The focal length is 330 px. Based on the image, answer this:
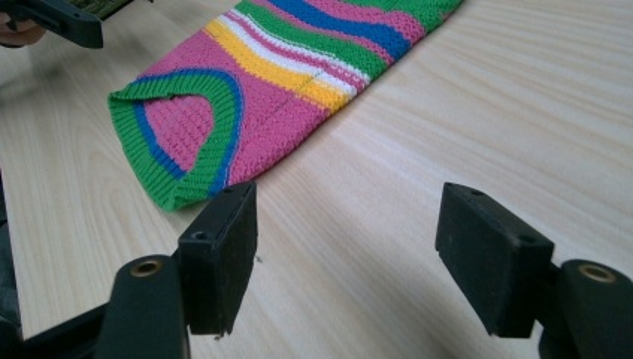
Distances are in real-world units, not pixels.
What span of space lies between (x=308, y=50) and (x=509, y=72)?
11.4 centimetres

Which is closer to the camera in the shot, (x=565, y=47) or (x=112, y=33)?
(x=565, y=47)

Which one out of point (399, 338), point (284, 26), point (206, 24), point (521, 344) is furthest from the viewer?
point (206, 24)

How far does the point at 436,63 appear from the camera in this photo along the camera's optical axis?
0.177 m

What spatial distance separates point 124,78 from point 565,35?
1.026ft

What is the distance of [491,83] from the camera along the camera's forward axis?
0.160 metres

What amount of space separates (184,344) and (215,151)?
0.144m

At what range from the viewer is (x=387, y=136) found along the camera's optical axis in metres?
0.162

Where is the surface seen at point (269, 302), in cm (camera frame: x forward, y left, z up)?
(13.7, 2.0, -5.2)

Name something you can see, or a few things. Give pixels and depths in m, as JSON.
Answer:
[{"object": "sweater", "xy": [276, 83], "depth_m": 0.197}]

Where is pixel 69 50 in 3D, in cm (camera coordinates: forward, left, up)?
(34.8, 26.7, 14.0)

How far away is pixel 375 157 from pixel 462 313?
0.076m

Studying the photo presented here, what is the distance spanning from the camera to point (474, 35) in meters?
0.180

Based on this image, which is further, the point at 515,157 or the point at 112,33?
the point at 112,33

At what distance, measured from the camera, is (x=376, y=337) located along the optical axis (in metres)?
0.118

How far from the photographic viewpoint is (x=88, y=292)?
0.554 feet

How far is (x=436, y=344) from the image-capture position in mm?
111

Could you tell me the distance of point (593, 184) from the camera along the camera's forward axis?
12.2 centimetres
